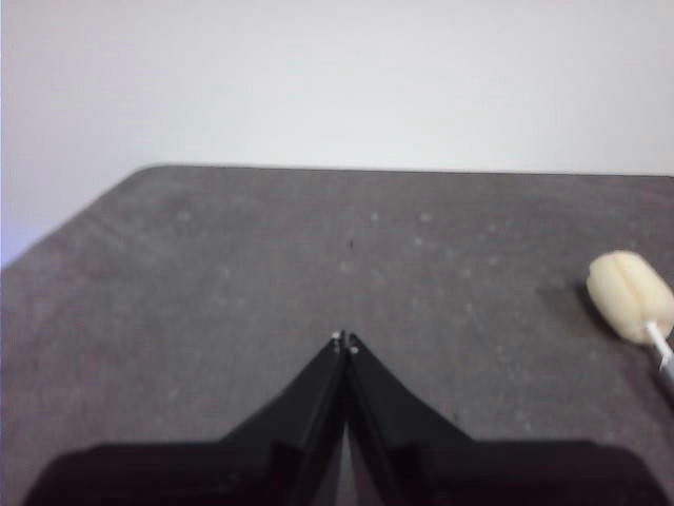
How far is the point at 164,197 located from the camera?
645 millimetres

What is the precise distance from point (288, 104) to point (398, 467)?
0.706 metres

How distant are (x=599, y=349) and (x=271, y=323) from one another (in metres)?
0.261

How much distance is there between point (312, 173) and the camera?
2.452ft

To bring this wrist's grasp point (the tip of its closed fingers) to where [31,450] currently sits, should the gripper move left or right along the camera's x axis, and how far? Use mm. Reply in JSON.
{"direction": "left", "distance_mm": 184}

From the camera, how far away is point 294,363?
352mm

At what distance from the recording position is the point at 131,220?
57.2 cm

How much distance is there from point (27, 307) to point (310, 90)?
18.47 inches

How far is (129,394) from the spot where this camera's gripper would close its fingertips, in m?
0.247

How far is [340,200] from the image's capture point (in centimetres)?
64.5

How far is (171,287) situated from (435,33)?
1.626 feet

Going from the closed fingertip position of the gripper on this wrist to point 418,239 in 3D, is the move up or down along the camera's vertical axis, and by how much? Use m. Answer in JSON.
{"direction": "up", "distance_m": 0.043}

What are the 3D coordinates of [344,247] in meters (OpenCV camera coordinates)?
(0.000, -0.007, 0.522)

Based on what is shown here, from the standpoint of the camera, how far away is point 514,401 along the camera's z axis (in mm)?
323

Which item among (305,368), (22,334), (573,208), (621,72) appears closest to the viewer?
(305,368)

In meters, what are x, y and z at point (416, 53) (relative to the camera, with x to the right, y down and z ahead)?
(0.102, -0.284, 0.680)

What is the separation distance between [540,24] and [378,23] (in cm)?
22.1

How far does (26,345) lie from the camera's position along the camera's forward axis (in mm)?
365

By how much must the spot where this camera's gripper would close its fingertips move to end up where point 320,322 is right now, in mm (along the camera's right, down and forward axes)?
(-20, 30, 266)

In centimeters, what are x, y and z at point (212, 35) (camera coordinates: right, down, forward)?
(-18.8, -31.0, 68.2)

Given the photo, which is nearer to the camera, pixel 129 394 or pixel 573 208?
pixel 129 394

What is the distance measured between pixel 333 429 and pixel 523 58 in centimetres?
69.9

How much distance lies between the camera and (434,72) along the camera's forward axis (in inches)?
27.19

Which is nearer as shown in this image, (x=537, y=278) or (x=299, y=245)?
(x=537, y=278)

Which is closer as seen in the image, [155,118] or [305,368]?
[305,368]

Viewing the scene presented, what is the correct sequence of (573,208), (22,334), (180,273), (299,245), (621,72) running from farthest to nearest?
(621,72)
(573,208)
(299,245)
(180,273)
(22,334)

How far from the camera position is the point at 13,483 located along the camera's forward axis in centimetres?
26.1
